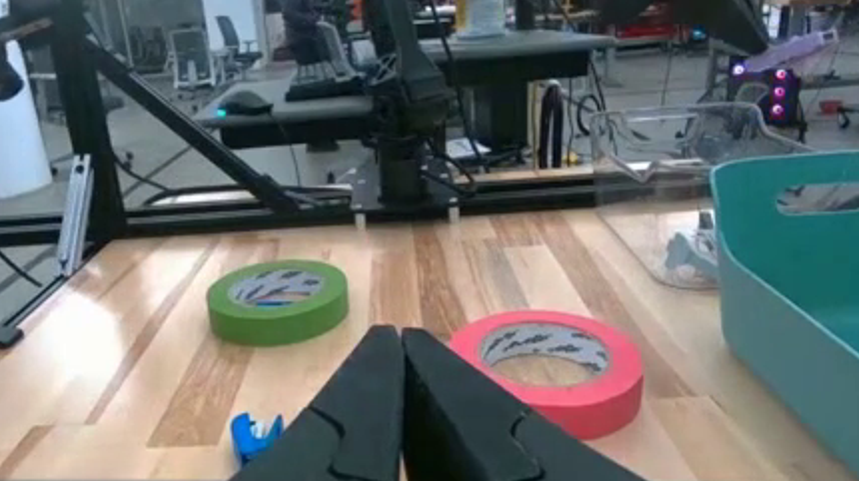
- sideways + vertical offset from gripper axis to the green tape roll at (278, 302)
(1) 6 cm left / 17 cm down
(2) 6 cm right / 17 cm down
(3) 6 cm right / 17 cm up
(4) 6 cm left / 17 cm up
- 1
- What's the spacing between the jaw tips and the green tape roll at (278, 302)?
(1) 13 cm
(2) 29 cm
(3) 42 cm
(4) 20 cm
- 3
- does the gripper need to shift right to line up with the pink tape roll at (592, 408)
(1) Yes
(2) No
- 1
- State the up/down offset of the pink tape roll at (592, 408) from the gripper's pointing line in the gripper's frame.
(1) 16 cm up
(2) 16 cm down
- 2
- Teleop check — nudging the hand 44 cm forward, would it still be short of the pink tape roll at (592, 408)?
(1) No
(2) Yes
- 1
